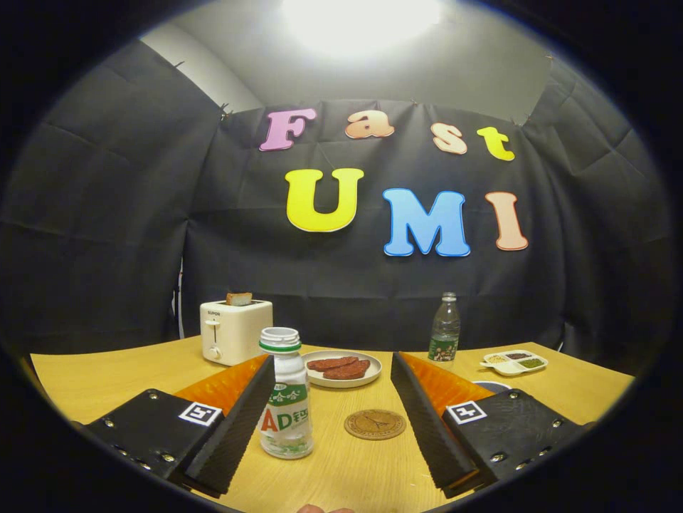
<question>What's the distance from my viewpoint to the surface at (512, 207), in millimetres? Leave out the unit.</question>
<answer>766</answer>
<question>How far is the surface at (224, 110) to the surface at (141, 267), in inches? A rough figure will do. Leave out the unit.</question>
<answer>45</answer>
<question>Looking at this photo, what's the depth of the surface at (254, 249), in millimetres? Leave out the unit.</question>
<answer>838</answer>
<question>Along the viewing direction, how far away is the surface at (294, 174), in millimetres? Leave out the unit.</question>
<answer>875</answer>
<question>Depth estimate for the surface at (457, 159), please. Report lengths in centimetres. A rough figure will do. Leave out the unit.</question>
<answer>82</answer>
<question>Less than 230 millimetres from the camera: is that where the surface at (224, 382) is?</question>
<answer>Yes.</answer>
